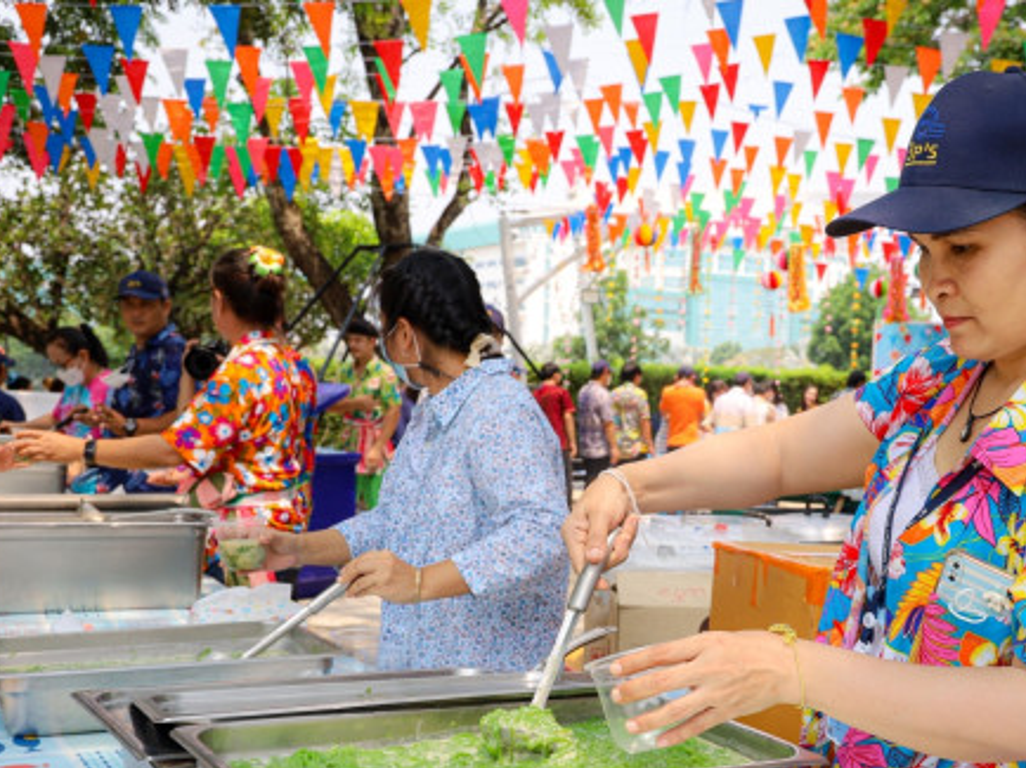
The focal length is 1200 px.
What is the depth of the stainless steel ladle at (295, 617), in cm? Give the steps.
Edge pixels: (243, 659), (345, 584)
Real size ≈ 20.1 cm
Size in the image = √((345 - 243)² + (659 - 584)²) = 127 px
Depth = focal length × real size / size in the image = 1200 × 20.1 / 127 = 189.9 cm
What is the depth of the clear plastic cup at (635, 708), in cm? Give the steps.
Edge pixels: (621, 651), (654, 749)
Real size ≈ 9.3 cm
Size in the image = √((654 - 621)² + (749 - 651)²) = 103 px
Depth = focal length × real size / size in the image = 1200 × 9.3 / 103 = 108.3 cm
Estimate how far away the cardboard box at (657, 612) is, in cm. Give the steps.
Edge pixels: (617, 607), (710, 606)
Real size ≈ 31.2 cm
Size in the image = √((710 - 617)² + (607 - 606)²) = 93 px
Depth = focal length × real size / size in the image = 1200 × 31.2 / 93 = 402.6 cm
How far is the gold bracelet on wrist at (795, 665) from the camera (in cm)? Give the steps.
Edge pixels: (775, 623), (808, 710)
Real size ≈ 8.3 cm
Size in the image = √((808 - 775)² + (710 - 623)²) = 93 px
Depth = focal length × real size / size in the image = 1200 × 8.3 / 93 = 107.1 cm
